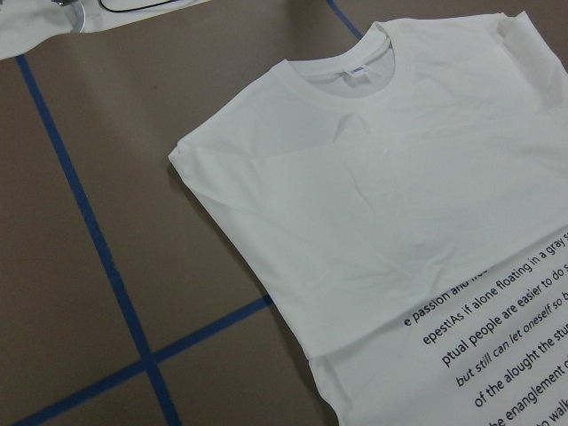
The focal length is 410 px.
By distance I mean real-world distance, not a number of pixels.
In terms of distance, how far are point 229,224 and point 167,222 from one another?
0.197 ft

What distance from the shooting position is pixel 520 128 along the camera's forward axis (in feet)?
1.646

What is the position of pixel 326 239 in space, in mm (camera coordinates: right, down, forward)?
(41, 24, 407)

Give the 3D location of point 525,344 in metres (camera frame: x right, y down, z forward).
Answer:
(0.221, 0.119, 0.377)

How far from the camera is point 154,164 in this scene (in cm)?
43.0

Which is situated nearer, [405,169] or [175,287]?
[175,287]

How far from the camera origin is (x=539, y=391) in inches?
14.10

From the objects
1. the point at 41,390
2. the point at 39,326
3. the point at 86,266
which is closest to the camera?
the point at 41,390

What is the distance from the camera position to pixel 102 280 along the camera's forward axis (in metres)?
0.369

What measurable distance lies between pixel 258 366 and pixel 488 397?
0.651ft

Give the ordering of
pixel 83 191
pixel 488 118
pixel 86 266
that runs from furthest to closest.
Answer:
pixel 488 118 → pixel 83 191 → pixel 86 266

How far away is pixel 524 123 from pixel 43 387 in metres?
0.575

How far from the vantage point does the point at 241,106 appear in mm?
477

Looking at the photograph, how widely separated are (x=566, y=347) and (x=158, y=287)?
0.380 metres

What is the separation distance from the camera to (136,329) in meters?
0.352

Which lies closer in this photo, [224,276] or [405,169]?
[224,276]

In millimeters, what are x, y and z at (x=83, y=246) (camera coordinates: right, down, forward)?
(-185, 29, 381)

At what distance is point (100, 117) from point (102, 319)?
8.81 inches

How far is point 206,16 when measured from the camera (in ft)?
1.778

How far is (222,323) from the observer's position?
1.186 ft

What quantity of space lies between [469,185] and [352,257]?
163 millimetres

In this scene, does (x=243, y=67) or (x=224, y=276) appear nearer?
(x=224, y=276)

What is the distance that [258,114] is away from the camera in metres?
0.474
